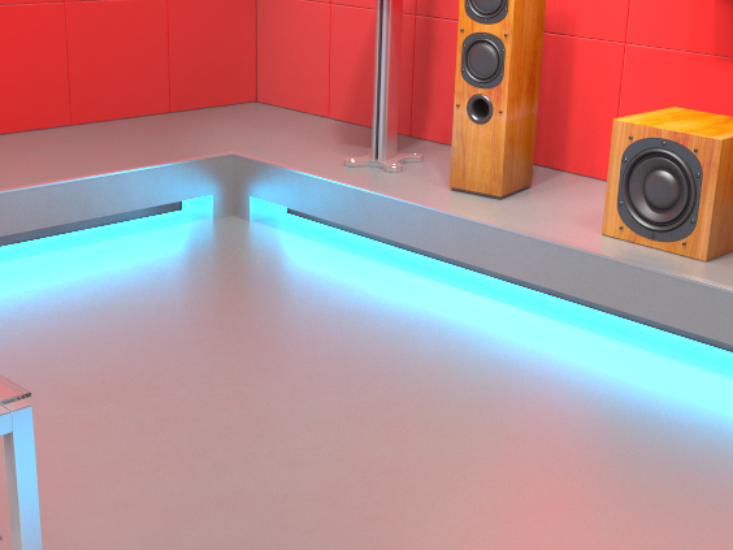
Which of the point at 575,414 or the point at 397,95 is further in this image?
the point at 397,95

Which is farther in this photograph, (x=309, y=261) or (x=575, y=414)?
(x=309, y=261)

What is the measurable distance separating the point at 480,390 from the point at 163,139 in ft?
7.04

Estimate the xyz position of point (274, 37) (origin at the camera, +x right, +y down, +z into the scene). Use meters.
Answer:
(-0.42, -1.09, 5.33)

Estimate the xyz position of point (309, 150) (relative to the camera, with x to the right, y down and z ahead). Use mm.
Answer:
(-221, -490, 4542)

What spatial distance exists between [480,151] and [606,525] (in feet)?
5.87

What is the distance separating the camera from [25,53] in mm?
4612

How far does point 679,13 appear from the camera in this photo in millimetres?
3866

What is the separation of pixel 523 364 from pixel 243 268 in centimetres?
115

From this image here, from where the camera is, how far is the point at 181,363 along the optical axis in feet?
10.2

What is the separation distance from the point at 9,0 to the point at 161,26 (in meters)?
0.72

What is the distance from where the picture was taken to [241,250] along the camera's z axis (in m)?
4.10

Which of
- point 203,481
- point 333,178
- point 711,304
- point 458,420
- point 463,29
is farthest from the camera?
point 333,178

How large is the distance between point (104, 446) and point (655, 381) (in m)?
1.45

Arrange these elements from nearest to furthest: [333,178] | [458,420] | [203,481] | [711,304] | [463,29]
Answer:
1. [203,481]
2. [458,420]
3. [711,304]
4. [463,29]
5. [333,178]

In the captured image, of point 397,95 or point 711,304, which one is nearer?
point 711,304

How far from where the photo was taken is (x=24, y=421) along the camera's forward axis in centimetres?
128

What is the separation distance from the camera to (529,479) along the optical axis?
2553 mm

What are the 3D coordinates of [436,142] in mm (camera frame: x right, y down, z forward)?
(288, -547, 4761)

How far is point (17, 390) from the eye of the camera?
4.20 feet

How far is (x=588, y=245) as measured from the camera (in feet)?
11.2

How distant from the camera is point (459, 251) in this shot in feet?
12.2

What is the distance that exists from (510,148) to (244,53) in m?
1.95
